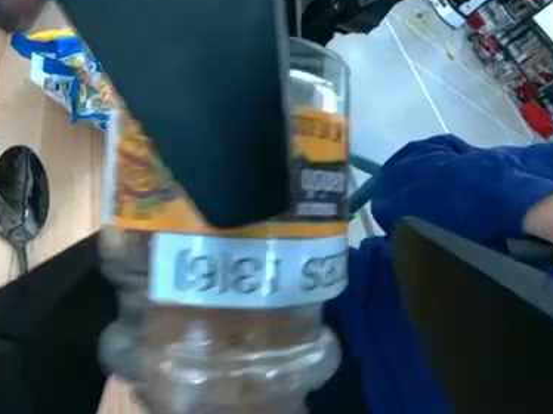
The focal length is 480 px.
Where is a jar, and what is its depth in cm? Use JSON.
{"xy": [221, 343], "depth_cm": 6.4}
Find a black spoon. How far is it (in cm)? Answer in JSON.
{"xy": [17, 187], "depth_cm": 32.8}
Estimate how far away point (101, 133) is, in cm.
43.6
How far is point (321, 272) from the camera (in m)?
0.066
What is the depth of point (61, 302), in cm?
6.9
